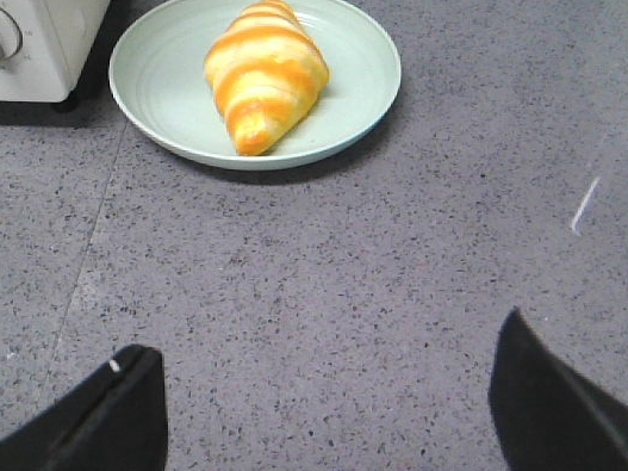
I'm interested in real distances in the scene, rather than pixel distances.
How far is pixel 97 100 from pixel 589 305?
1.112ft

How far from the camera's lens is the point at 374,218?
35.2 cm

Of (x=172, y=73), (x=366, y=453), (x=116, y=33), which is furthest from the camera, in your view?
(x=116, y=33)

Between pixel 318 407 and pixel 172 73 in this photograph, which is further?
pixel 172 73

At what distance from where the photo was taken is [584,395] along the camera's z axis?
3.46 inches

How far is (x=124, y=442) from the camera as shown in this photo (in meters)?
0.097

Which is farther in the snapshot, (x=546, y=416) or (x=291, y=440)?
(x=291, y=440)

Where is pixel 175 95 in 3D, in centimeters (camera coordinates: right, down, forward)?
(-9.6, -9.7, 40.7)

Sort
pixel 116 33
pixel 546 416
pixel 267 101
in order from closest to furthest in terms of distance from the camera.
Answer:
pixel 546 416 < pixel 267 101 < pixel 116 33

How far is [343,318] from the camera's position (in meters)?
0.309

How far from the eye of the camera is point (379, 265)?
33.1cm

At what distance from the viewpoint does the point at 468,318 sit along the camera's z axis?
0.312 m

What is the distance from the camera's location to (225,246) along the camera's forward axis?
13.20 inches

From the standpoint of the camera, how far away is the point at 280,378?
11.31 inches

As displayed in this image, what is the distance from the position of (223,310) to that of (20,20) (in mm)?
192

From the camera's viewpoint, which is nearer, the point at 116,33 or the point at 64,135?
the point at 64,135

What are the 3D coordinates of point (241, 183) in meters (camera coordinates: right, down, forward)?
(-0.045, -0.033, 0.366)

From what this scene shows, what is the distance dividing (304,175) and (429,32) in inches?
7.56

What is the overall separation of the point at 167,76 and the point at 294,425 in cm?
26.4

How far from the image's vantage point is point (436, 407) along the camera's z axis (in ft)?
0.923

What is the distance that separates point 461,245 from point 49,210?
0.242m

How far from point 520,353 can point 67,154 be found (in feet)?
1.121

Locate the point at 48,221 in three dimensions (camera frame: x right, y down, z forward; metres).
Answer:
(-0.154, -0.008, 0.342)
